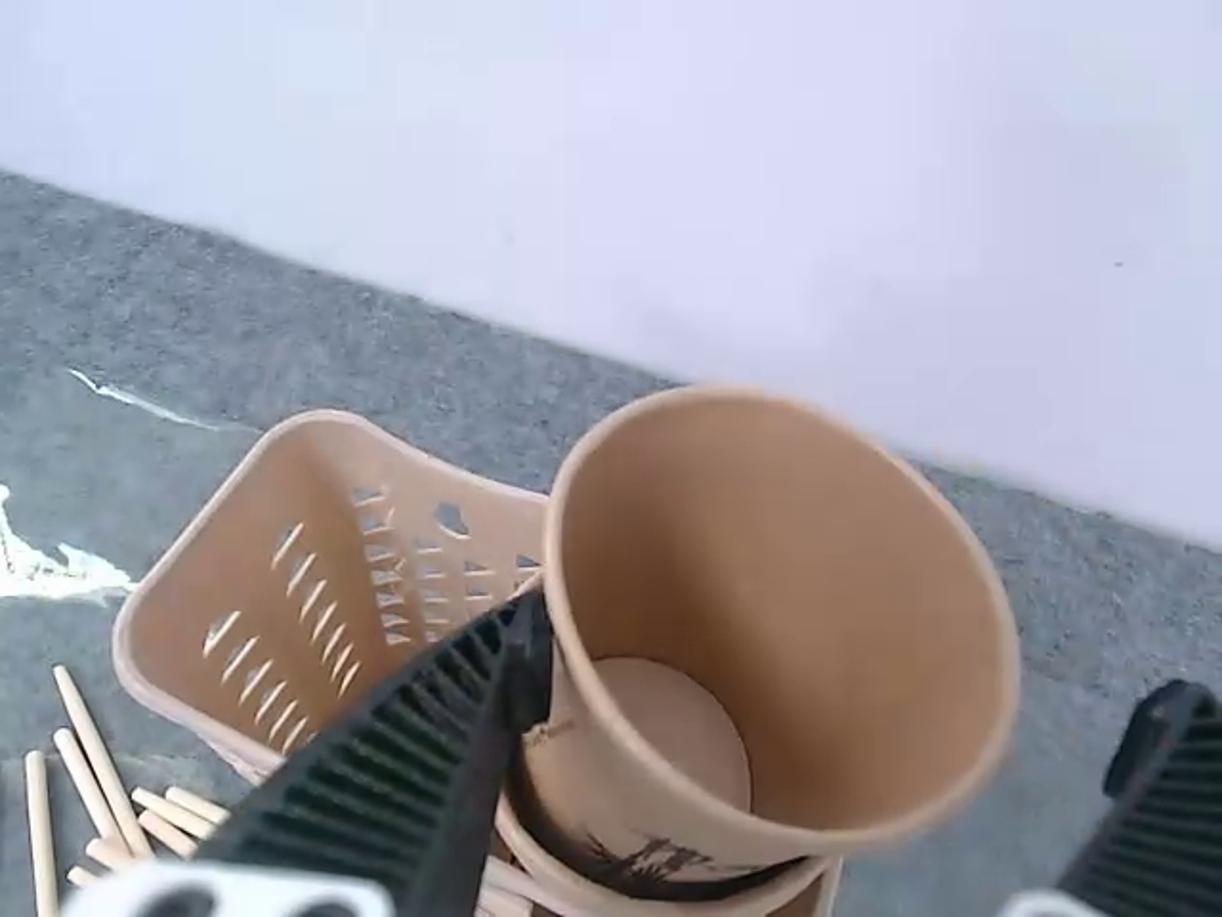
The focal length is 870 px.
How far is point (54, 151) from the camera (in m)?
0.43
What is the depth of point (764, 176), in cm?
32.3
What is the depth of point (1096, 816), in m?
0.33
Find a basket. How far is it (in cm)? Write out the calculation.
Position in the image: (210, 629)
Opposite edges: (134, 698), (454, 466)
Size in pixels = √((454 - 134)² + (698 - 466)²) = 395 px
True size ≈ 8.3 cm
Depth = focal length × true size / size in pixels = 870 × 8.3 / 395 = 18.3 cm
